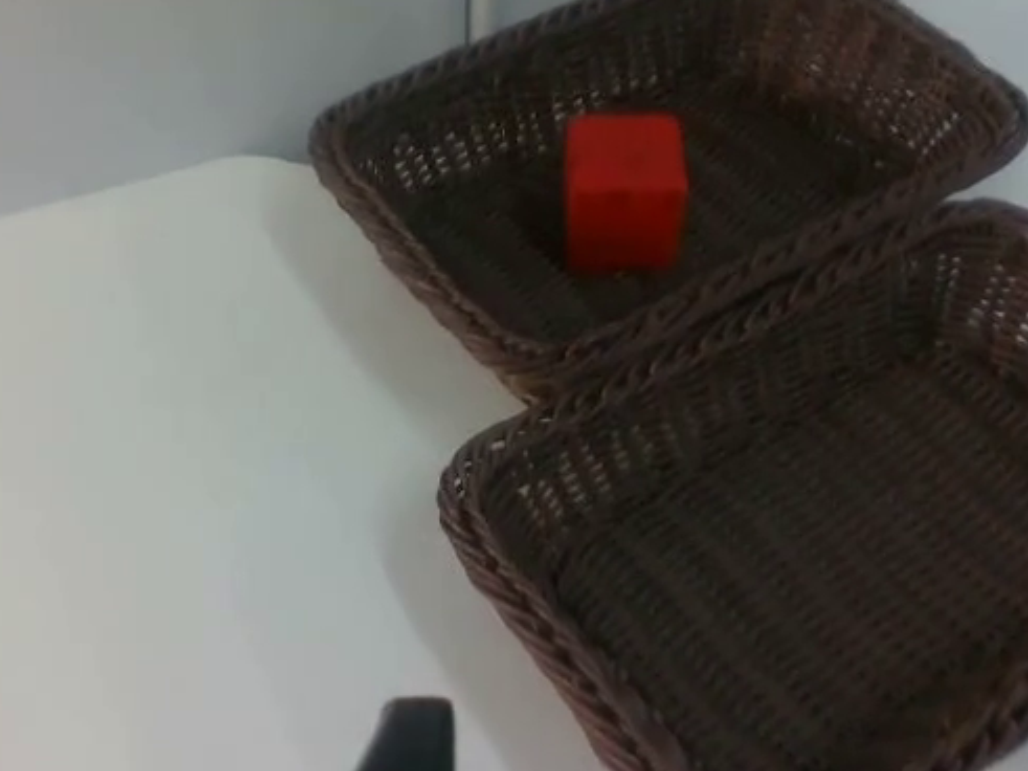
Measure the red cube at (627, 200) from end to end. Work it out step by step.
Physical size ~ 6.8 cm
Opposite edges: (627, 114), (627, 269)
Size in the image = 269 - 114 = 155 px
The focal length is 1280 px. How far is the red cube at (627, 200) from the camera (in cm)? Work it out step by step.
Distance from the camera = focal length * physical size / size in the image = 1280 * 6.8 / 155 = 56.2 cm
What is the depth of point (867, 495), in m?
0.523
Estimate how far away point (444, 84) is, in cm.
59.7
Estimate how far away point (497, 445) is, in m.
0.486
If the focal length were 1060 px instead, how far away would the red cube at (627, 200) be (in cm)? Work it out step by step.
Distance from the camera = focal length * physical size / size in the image = 1060 * 6.8 / 155 = 46.5 cm
